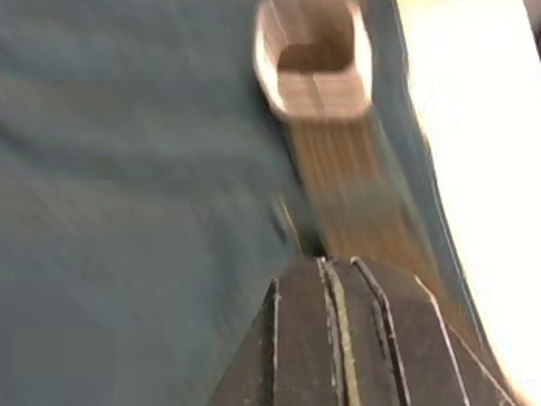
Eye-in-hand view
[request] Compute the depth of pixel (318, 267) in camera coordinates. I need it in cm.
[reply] Roughly 8.2 centimetres.
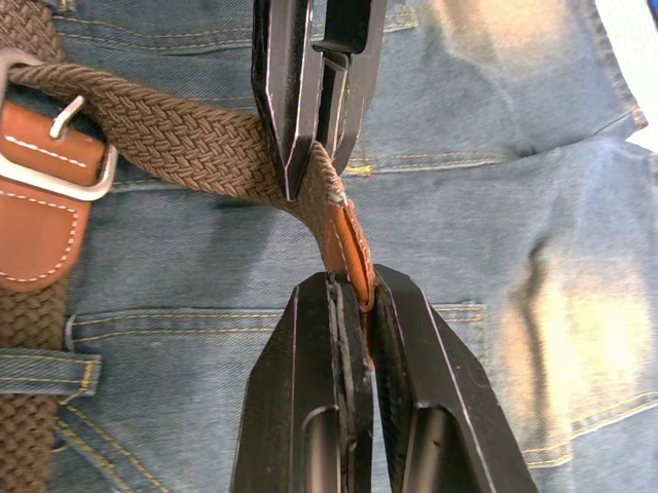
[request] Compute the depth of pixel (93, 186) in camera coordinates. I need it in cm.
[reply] Roughly 14.9 centimetres.
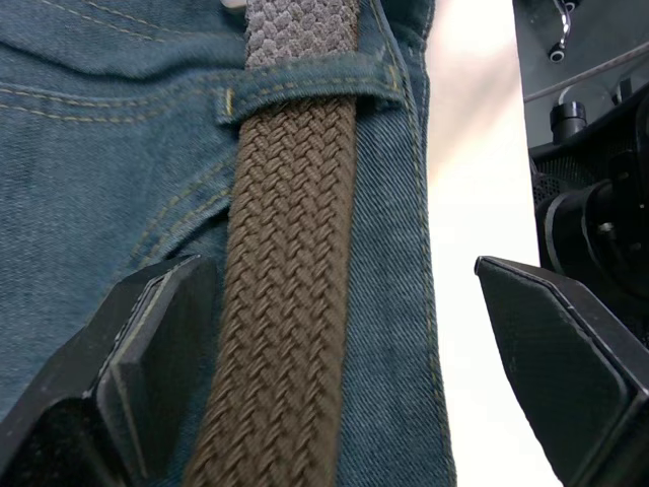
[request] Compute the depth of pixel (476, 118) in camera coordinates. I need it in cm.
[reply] Roughly 21.4 centimetres.
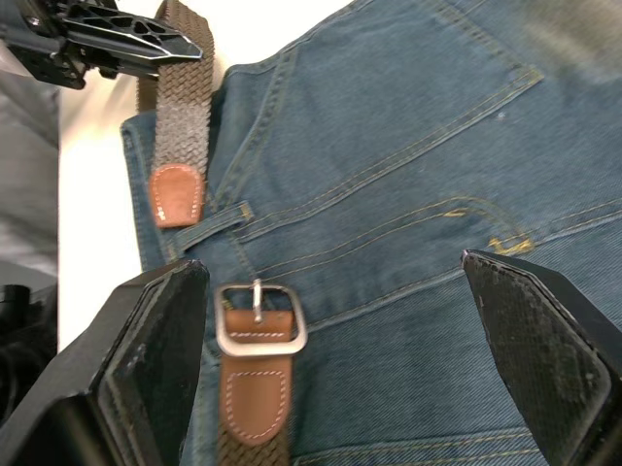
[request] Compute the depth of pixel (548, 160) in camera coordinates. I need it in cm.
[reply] Roughly 21.7 centimetres.
